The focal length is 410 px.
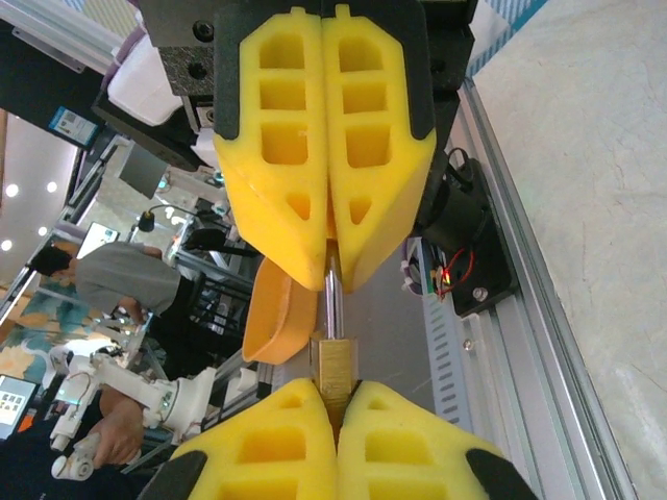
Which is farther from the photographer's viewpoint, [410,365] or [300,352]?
[300,352]

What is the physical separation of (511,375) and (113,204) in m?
3.808

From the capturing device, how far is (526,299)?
35.7 cm

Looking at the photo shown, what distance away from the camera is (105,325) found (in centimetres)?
284.6

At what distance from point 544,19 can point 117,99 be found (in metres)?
0.501

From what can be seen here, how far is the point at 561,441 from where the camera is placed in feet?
0.928

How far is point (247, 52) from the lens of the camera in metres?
0.094

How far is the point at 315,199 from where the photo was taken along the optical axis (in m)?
0.086

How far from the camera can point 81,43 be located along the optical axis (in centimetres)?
60.7

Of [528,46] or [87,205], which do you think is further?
[87,205]

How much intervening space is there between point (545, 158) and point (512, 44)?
225 millimetres

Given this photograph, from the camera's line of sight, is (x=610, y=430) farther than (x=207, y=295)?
No

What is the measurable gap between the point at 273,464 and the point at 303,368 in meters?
0.615

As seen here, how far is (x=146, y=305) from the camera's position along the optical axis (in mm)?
2739

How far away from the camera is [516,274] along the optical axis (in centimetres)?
37.7

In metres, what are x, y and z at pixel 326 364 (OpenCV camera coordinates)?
(0.000, 0.023, 0.085)

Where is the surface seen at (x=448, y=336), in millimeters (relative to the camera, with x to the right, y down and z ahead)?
(123, 88, 418)
